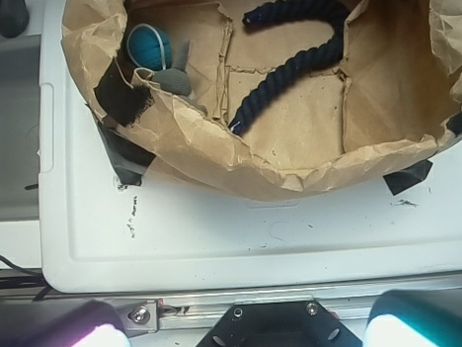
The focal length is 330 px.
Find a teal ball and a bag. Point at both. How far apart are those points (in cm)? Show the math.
Teal ball: pixel (149, 52), depth ≈ 25.3 cm
Bag: pixel (364, 118), depth ≈ 27.8 cm
Difference in the image plane ≈ 18.5 cm
Depth difference = 27.8 − 25.3 = 2.5 cm
Total distance = √(difference in the image plane² + depth difference²) = √(18.5² + 2.5²) = 18.7 cm
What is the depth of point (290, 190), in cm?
15.8
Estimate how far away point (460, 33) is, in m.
0.182
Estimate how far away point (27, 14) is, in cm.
30.7
